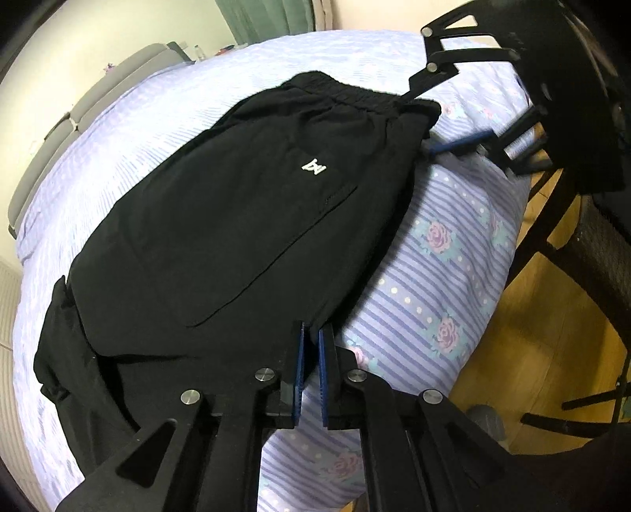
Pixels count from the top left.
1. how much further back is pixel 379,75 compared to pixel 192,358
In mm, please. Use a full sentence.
Subtracting the depth of pixel 192,358 from that of pixel 379,75 gives 117 millimeters.
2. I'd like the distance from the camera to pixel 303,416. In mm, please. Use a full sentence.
Along the camera's viewing axis, pixel 303,416 is 114 millimeters out.
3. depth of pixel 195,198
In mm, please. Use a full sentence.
Seen from the camera, pixel 195,198 lies at a depth of 171 millimeters.
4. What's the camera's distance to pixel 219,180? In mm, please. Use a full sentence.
The distance between the lens and pixel 219,180 is 174 millimeters.
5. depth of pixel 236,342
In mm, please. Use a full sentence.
The distance between the lens and pixel 236,342 is 131 millimeters.
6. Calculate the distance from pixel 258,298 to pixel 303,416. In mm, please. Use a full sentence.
Measured point to point, pixel 258,298 and pixel 303,416 are 73 millimeters apart.
